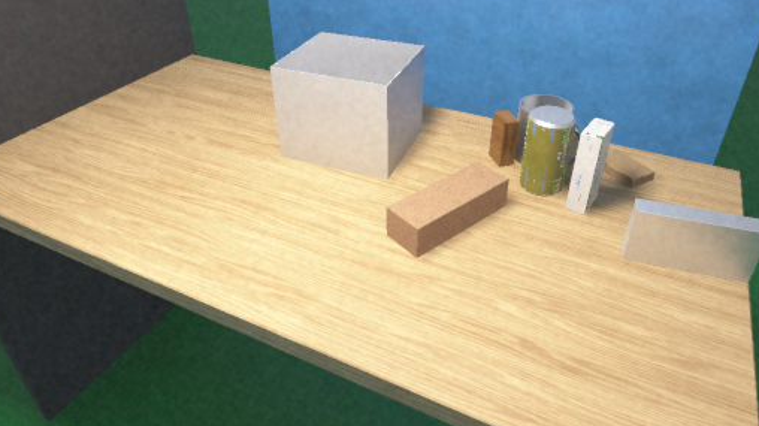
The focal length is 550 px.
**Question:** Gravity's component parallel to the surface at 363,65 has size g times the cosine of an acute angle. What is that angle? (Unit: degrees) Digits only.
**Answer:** 0

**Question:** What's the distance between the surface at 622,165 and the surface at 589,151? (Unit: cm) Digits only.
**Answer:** 16

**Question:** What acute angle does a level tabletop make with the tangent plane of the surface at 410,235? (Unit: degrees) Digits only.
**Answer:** 90

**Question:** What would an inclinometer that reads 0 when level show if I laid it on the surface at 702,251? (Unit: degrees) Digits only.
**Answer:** 90

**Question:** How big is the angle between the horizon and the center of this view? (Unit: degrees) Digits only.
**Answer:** 38

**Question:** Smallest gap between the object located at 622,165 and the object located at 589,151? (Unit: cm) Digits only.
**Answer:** 6

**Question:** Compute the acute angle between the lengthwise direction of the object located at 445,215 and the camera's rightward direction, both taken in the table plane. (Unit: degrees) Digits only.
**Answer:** 39

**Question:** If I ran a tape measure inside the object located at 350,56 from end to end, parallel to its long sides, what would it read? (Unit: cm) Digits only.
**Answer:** 19

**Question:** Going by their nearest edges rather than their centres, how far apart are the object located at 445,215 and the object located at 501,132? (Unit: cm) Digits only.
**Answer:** 7

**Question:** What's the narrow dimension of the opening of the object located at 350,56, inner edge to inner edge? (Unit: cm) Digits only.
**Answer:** 17

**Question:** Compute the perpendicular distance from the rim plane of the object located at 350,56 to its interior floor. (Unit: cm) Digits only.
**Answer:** 16

